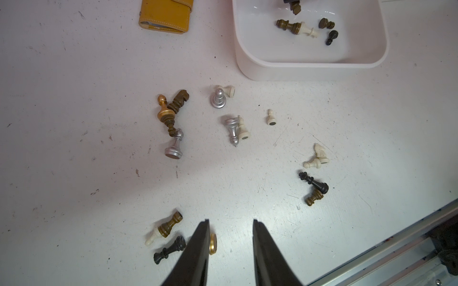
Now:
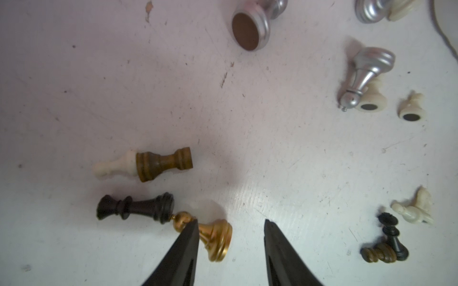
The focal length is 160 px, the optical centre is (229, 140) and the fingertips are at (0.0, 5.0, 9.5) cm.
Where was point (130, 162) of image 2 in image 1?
[157, 232]
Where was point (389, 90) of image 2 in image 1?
[255, 119]
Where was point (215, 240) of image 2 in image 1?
[210, 242]
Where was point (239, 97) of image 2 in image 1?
[187, 175]
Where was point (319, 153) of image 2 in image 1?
[240, 171]
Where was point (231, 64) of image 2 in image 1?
[176, 166]
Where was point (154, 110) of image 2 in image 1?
[156, 205]
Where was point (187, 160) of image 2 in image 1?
[179, 217]
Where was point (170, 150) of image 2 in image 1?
[170, 217]
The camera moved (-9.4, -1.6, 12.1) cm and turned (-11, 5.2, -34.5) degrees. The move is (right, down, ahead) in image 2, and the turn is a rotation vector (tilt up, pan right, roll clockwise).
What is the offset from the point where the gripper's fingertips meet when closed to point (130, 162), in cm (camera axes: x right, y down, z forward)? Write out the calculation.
Same point in image 1: (157, 232)
Lens distortion: small, but non-square pixels can throw off triangulation
Estimated depth ~ 9.0 cm
Right of the camera = (x - centre x) * depth / focal length = (130 - 229) * 9.0 / 160 = -5.6 cm
Down from the camera = (y - centre y) * depth / focal length = (162 - 140) * 9.0 / 160 = 1.2 cm
From the fingertips = (right, down, depth) - fingertips = (-5.6, 1.2, 9.0) - (0.0, 5.0, 9.5) = (-5.6, -3.8, -0.5) cm
If I closed now, would that point be between the fingertips? no
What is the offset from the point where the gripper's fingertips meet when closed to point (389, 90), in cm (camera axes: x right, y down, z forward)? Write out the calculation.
Same point in image 1: (255, 119)
Lens distortion: small
Without the rotation = (255, 119) rotated by (11, -5.2, 34.5) degrees = (258, 104)
Disparity in x = 258 - 389 = -131 px
Pixels from centre = 258 - 229 = 29 px
Depth = (focal length * move right - pixels from centre * move ahead) / disparity = (160 * (-9.4) - 29 * 12.1) / (-131) = (-1504 - 350.9) / (-131) = -1854.9 / (-131) = 14.2 cm
Right of the camera ~ 14.2 cm
Down from the camera ~ -4.1 cm
From the fingertips = (right, down, depth) - fingertips = (14.2, -4.1, 14.2) - (0.0, 5.0, 9.5) = (14.2, -9.1, 4.7) cm
If I closed now, would that point be between the fingertips? no
